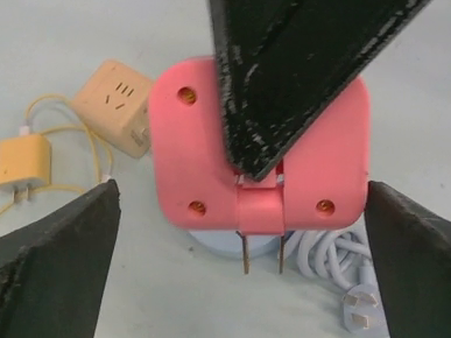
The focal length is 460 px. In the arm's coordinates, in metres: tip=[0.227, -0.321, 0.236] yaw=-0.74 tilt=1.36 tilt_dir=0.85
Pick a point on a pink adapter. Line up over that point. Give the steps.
Pink adapter: pixel (187, 150)
Where the gripper would land: (240, 195)
Offset right in the image ≈ -0.014 m
Offset up in the image ≈ 0.008 m
Image right, in the arm's axes = (cos(yaw), sin(yaw)) = (cos(-0.74), sin(-0.74)) = (0.738, -0.674)
Image up, in the arm's axes = (-sin(yaw), cos(yaw)) = (0.674, 0.738)
Move = offset right × image right + offset up × image up = -0.014 × (0.738, -0.674) + 0.008 × (0.674, 0.738) = (-0.005, 0.015) m
Target = tip + move = (0.227, -0.321) + (-0.005, 0.015) = (0.222, -0.306) m
Distance to move = √((-0.005)² + 0.015²) = 0.016 m
Lined up before the move (within 0.02 m)? 0.016 < 0.02, so yes
